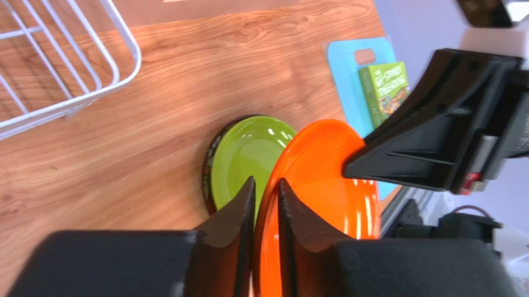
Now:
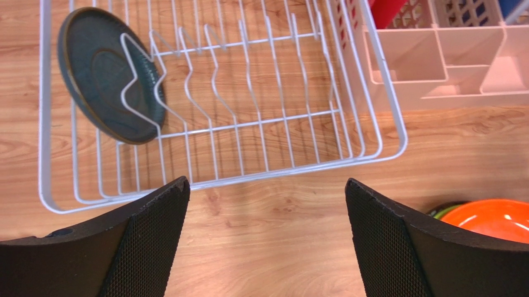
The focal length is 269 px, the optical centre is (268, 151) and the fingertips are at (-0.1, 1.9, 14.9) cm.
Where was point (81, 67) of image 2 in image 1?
out of view
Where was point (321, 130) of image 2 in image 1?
[28, 68]
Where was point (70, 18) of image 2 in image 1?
out of view
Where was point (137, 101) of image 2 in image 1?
out of view
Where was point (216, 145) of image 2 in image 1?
out of view
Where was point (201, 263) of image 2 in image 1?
out of view
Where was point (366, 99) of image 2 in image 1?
[74, 10]
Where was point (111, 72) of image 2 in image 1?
out of view
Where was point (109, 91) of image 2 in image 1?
out of view
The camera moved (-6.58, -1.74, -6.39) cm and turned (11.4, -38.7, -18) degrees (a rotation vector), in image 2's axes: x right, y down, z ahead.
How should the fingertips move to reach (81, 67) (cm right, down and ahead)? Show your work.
Match in image 1: out of view, so can't triangulate
Estimated depth ≈ 23.9 cm
Right of the camera ≈ -16.8 cm
Down from the camera ≈ -7.6 cm
From the fingertips = (right, down, depth) − fingertips = (-16.8, -7.6, 23.9) − (-0.1, 1.9, 14.9) = (-16.7, -9.5, 9.0) cm
Between the fingers? no
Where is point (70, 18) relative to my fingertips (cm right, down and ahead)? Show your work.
Match in image 1: out of view, so can't triangulate
Estimated depth ≈ 23.1 cm
Right of the camera ≈ -17.2 cm
Down from the camera ≈ -11.5 cm
From the fingertips = (right, down, depth) − fingertips = (-17.2, -11.5, 23.1) − (-0.1, 1.9, 14.9) = (-17.1, -13.4, 8.2) cm
Between the fingers? no
